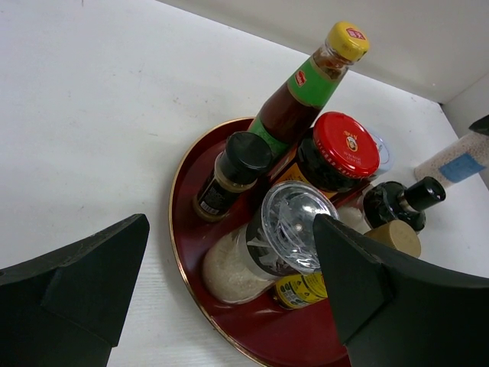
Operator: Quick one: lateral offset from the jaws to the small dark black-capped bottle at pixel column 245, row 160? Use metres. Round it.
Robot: Right: 0.01 m
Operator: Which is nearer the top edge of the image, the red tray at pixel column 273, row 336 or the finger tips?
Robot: The finger tips
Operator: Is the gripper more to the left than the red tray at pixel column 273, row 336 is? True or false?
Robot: True
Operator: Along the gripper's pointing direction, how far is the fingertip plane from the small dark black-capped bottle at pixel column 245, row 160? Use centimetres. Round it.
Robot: Approximately 8 cm
